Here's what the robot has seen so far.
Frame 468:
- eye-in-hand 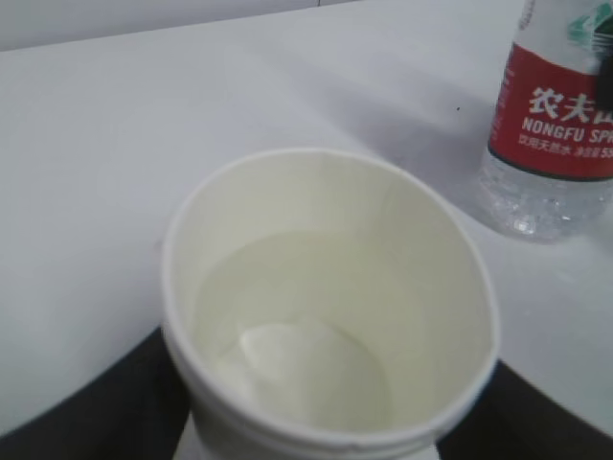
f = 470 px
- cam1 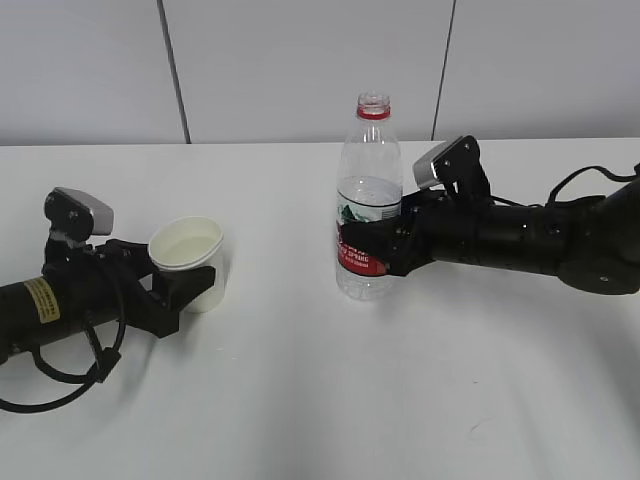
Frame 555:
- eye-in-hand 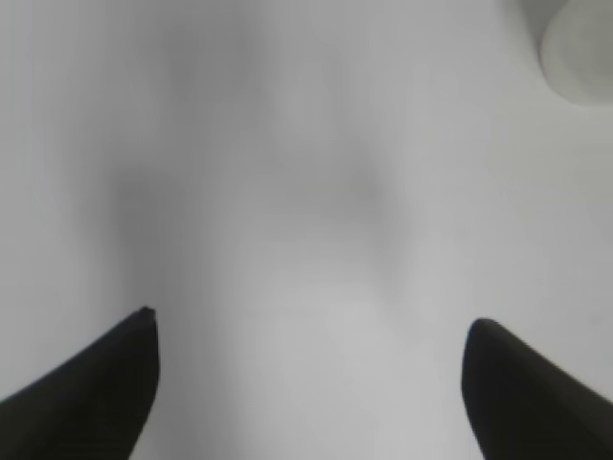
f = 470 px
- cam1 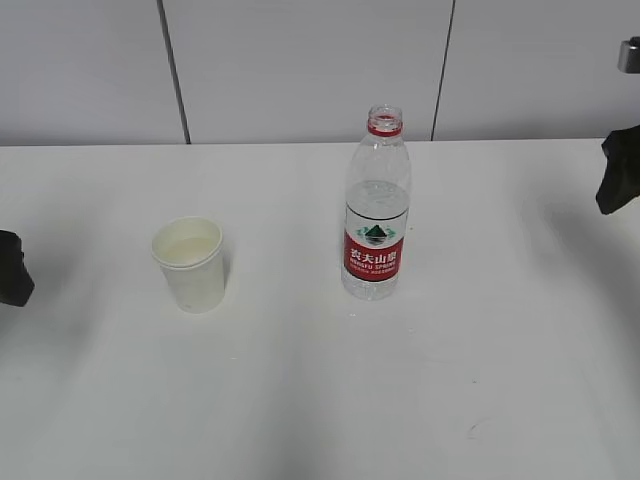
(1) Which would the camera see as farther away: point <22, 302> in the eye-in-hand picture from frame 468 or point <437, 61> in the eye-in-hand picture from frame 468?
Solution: Point <437, 61> in the eye-in-hand picture from frame 468.
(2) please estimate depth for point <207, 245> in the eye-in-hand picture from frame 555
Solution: 245 mm.
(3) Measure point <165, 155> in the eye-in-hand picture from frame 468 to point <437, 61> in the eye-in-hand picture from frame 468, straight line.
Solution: 272 mm.
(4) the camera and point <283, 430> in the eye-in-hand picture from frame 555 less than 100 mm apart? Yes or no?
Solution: No.
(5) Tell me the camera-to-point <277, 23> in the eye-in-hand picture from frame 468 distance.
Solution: 403 mm.
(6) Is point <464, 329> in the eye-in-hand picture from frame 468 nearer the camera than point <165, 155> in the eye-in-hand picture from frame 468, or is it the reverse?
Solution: Point <464, 329> in the eye-in-hand picture from frame 468.
